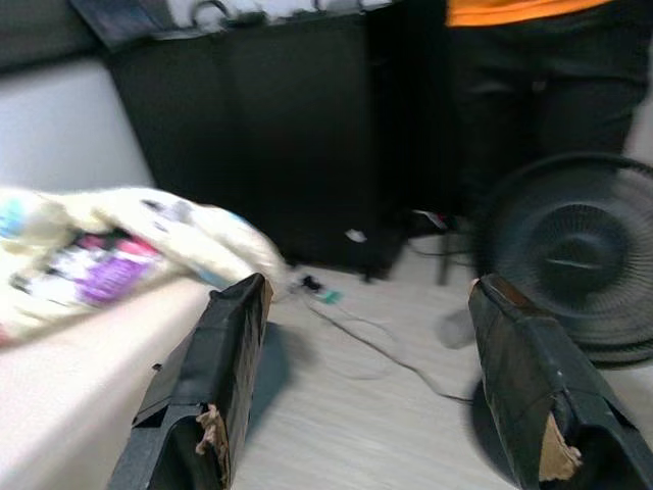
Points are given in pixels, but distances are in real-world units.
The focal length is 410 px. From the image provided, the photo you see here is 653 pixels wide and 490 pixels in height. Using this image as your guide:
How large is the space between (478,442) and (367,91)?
0.865 meters

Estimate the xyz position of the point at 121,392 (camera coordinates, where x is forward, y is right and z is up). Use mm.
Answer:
(635, -316, -233)

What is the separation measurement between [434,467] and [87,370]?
27.24 inches

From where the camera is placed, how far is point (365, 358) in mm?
1148

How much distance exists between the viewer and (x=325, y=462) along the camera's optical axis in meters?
0.907

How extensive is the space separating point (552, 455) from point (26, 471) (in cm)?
68.0

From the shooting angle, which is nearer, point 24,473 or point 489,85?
point 24,473

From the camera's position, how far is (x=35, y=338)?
2.359 feet

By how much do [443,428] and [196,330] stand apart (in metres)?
0.991

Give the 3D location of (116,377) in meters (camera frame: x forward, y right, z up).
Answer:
(0.638, -0.325, -0.210)

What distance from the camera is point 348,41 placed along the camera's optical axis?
1.014 metres

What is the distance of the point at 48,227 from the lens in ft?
2.612

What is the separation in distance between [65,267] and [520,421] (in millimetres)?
866

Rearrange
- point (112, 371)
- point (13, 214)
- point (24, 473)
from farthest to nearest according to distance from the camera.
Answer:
point (13, 214)
point (112, 371)
point (24, 473)

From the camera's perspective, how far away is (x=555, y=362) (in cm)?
7.0

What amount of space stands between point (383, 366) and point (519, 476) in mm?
1084

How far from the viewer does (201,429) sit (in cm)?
6.5

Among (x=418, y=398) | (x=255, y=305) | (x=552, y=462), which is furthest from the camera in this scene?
(x=418, y=398)

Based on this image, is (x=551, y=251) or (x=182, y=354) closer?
(x=182, y=354)

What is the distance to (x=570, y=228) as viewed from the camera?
0.649m

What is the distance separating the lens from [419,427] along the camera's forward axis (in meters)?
0.947

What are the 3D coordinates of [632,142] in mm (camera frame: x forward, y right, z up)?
(750, 553, 180)

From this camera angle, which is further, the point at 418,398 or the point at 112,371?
the point at 418,398
